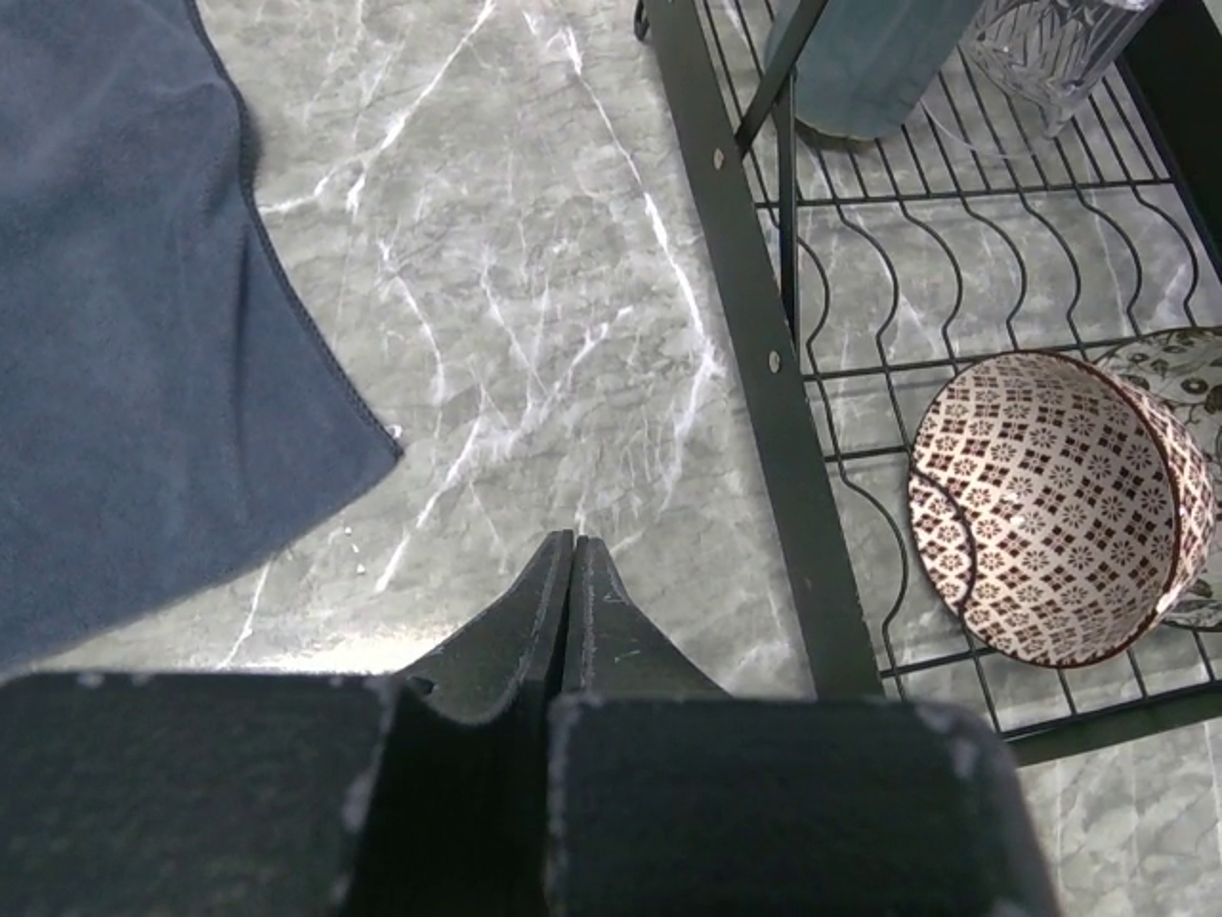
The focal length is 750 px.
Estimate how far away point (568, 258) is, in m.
0.354
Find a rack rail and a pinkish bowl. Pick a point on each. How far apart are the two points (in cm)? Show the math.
Rack rail: at (757, 323), depth ≈ 29.8 cm
Pinkish bowl: at (1051, 507), depth ≈ 31.2 cm
Offset in the image plane ≈ 14.7 cm
Depth offset = 31.2 − 29.8 = 1.4 cm
Distance = √(offset in the image plane² + depth offset²) = √(14.7² + 1.4²) = 14.8 cm
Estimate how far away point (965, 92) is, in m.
0.407
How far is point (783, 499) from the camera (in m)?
0.291
